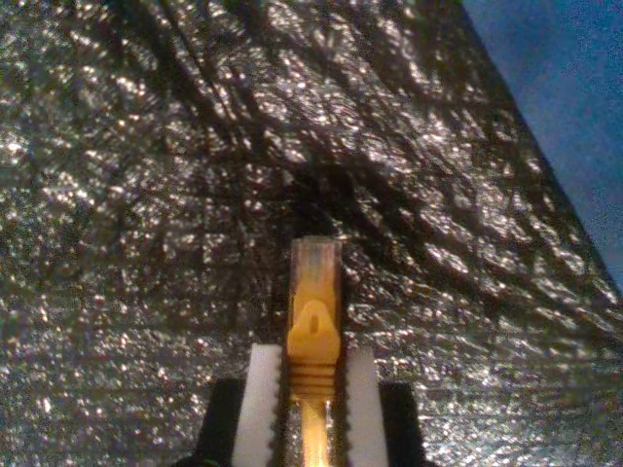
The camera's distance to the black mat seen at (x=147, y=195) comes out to 14.3 centimeters.
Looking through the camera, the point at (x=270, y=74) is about 13.9 centimeters away.
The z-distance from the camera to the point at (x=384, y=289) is 16.1 centimeters.
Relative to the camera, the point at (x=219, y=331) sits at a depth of 15.7 centimeters.
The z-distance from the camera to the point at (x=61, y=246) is 14.3 centimeters.
